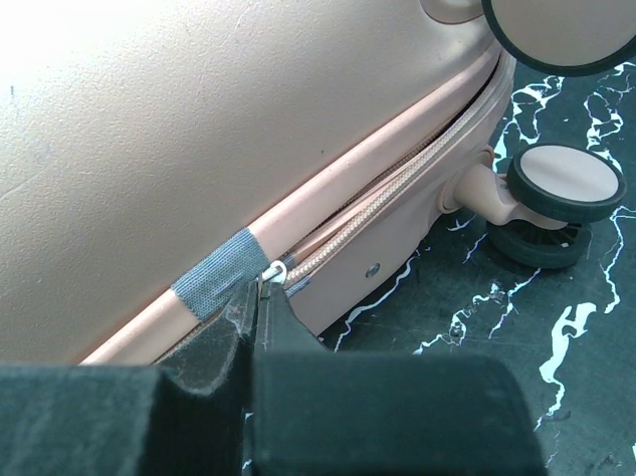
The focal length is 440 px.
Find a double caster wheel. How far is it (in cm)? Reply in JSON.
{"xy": [565, 182], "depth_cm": 22.1}
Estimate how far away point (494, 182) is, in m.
0.237
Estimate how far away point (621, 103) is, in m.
0.302
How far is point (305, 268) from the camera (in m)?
0.162
